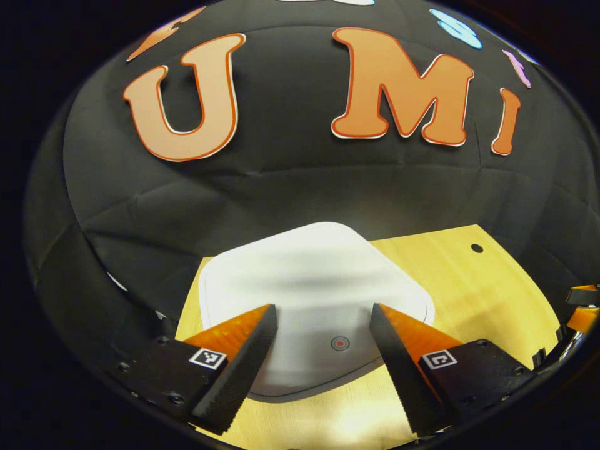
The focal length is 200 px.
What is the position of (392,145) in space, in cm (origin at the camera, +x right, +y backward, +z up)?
(20.2, -38.2, 20.6)

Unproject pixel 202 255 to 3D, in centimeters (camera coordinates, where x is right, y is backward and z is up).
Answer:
(-34.5, -63.6, -11.8)

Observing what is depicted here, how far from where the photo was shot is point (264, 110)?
31.5 centimetres

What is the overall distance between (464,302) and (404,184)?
1.410ft

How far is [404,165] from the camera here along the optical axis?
42.3cm

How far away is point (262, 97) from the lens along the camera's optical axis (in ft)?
0.968

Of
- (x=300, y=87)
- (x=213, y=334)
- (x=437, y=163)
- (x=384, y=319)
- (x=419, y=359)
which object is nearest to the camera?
(x=419, y=359)

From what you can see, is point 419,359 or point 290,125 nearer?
point 419,359

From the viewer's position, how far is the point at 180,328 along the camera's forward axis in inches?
16.40

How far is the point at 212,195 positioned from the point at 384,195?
0.448 metres

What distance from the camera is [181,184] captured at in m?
0.425

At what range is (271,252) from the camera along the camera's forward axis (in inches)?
9.92

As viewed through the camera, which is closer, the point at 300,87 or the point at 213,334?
the point at 213,334

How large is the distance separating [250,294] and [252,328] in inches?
3.54

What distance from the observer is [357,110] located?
320mm

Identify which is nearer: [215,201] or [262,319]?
[262,319]

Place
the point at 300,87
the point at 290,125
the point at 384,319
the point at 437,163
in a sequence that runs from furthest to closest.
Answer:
the point at 437,163
the point at 290,125
the point at 300,87
the point at 384,319

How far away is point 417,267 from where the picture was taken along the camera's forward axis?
0.545m

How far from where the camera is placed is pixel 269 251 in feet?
0.835

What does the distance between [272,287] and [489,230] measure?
1052mm

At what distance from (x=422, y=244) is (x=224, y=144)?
0.720 metres

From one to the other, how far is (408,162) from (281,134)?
307 millimetres

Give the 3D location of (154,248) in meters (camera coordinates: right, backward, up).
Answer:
(-0.490, -0.534, -0.081)
